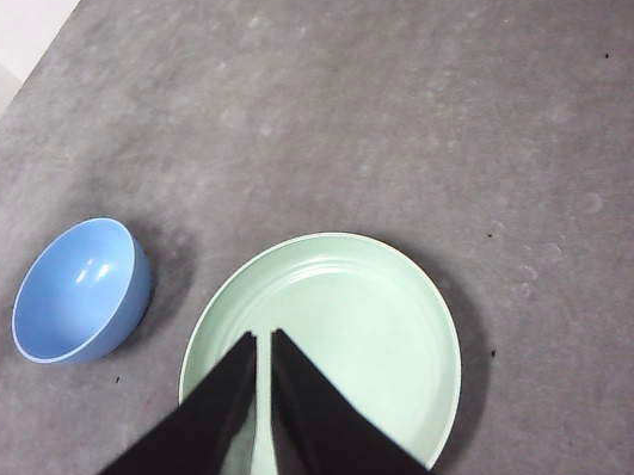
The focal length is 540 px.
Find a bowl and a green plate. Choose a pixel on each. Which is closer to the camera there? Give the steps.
Bowl: at (82, 295), depth ~ 52.2 cm
Green plate: at (351, 298), depth ~ 39.0 cm
Comparison: 39.0 < 52.2
Closer to the camera: green plate
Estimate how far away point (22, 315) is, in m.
0.487
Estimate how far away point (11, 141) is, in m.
0.782
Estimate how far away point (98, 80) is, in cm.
75.1
